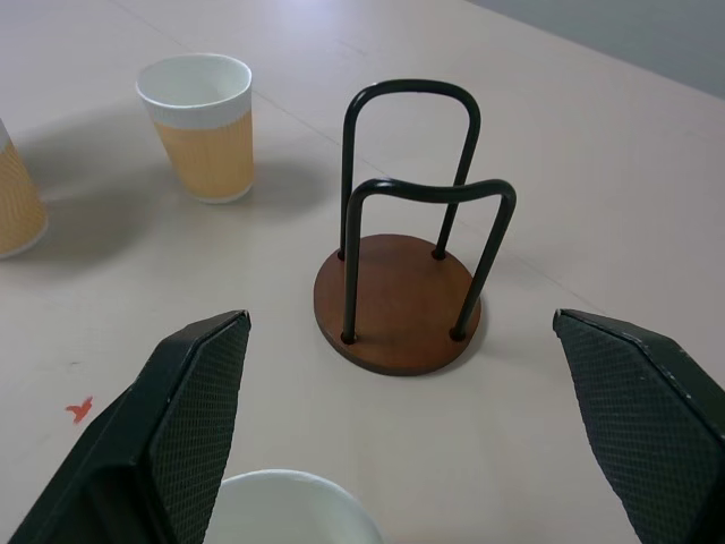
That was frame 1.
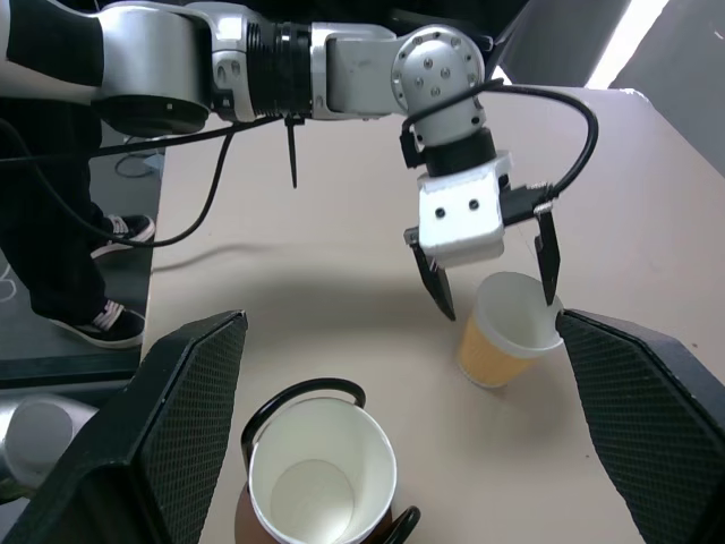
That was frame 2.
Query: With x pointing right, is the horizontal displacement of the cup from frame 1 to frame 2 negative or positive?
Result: Positive.
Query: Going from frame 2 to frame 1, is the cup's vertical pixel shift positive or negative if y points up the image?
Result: Positive.
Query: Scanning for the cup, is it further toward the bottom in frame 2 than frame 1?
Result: Yes.
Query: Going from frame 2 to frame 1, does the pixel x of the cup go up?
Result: No.
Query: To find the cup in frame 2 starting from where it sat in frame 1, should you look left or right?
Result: Right.
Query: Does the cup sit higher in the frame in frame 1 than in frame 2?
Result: Yes.
